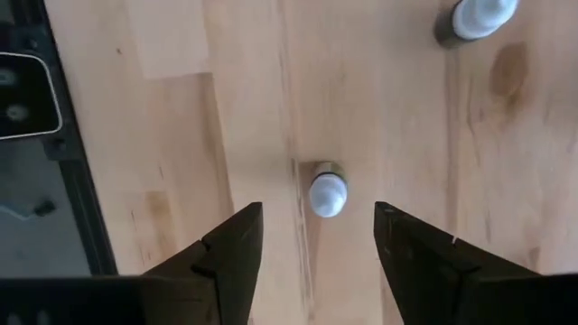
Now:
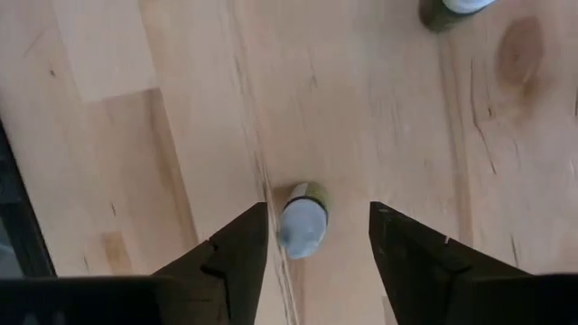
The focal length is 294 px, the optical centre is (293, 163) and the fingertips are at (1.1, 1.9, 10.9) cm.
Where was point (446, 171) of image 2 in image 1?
[441, 158]
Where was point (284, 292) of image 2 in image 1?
[301, 248]
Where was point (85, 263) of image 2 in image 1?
[132, 216]
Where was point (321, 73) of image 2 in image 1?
[349, 73]
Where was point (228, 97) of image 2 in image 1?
[270, 85]
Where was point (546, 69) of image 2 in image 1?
[528, 86]
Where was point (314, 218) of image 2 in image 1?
[337, 189]
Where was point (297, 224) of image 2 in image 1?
[323, 192]
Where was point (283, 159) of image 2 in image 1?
[311, 140]
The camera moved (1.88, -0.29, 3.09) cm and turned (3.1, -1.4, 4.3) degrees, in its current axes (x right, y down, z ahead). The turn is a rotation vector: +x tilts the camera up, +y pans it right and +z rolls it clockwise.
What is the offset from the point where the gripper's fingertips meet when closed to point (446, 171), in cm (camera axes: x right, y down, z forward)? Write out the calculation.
Same point in image 1: (441, 158)
Lens distortion: small
With the camera's turn undone = (441, 158) rotated by (-3.1, 1.4, -4.3) degrees = (450, 162)
Shift in y = 162 − 171 = -9 px, too small to triangulate
Depth ≈ 13.0 cm
Right of the camera = (x − centre x) × depth ÷ focal length = (446 − 293) × 13.0 ÷ 294 = 6.8 cm
Down from the camera = (y − centre y) × depth ÷ focal length = (171 − 163) × 13.0 ÷ 294 = 0.4 cm
From the fingertips = (right, down, depth) − fingertips = (6.8, 0.4, 13.0) − (1.1, 1.9, 10.9) = (5.7, -1.5, 2.1) cm
Between the fingers? no
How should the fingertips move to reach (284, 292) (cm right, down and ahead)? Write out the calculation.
Same point in image 1: (301, 248)
Lens distortion: small
With the camera's turn undone = (301, 248) rotated by (-3.1, 1.4, -4.3) degrees = (315, 264)
Shift in x = 315 − 284 = 31 px
Pixels from centre = 315 − 293 = 22 px
Depth = (focal length × move right − pixels from centre × move ahead) ÷ shift = (294 × 1.88 − 22 × 3.09) ÷ 31 = (552.72 − 67.98) ÷ 31 = 484.74 ÷ 31 = 15.6 cm
Right of the camera = (x − centre x) × depth ÷ focal length = (284 − 293) × 15.6 ÷ 294 = -0.5 cm
Down from the camera = (y − centre y) × depth ÷ focal length = (292 − 163) × 15.6 ÷ 294 = 6.8 cm
From the fingertips = (right, down, depth) − fingertips = (-0.5, 6.8, 15.6) − (1.1, 1.9, 10.9) = (-1.6, 4.9, 4.7) cm
Between the fingers? no
